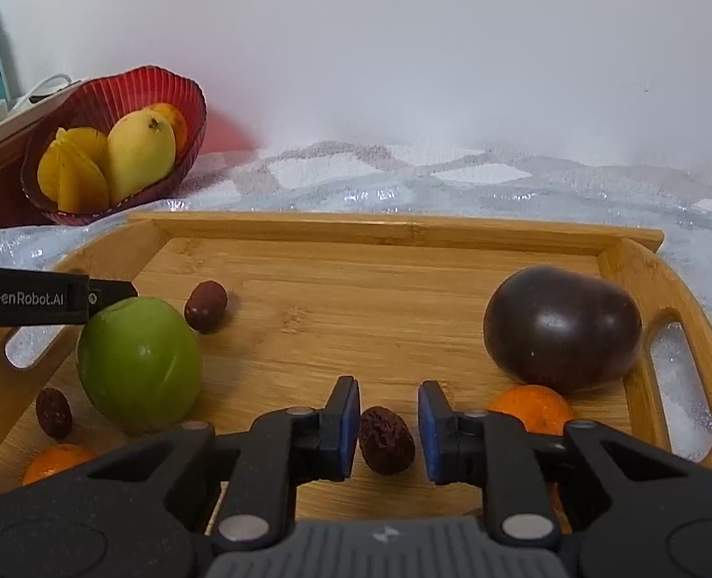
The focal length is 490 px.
What's the distance to the tray at [394, 231] from the camera position?
[1] 300 mm
[2] 584 mm
1
distance from camera to the green fruit at [138, 365]?
[1] 82 mm
[2] 180 mm
2
distance camera the dark purple fruit at [564, 338]
[1] 161 mm
[2] 101 mm
1
What is the depth value of the spot at [149, 228]?
[1] 45 mm
[2] 89 mm
[3] 174 mm
[4] 341 mm
4
What's the distance to the spot at [167, 268] from the camera position?
[1] 316 mm
[2] 145 mm
1
